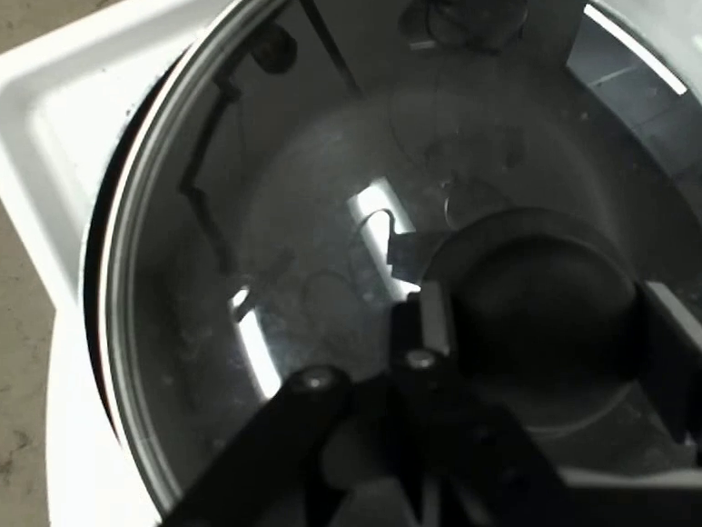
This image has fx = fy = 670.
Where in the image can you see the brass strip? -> Brass strip not found.
